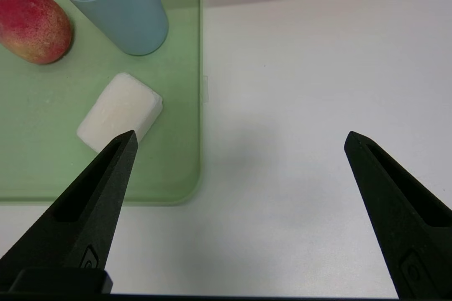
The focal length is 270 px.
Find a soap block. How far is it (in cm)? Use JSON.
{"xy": [125, 110], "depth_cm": 28.0}
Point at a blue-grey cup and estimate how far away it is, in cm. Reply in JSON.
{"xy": [131, 20], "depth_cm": 25.0}
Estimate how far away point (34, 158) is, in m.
0.317
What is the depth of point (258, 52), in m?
0.300
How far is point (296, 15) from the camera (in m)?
0.301
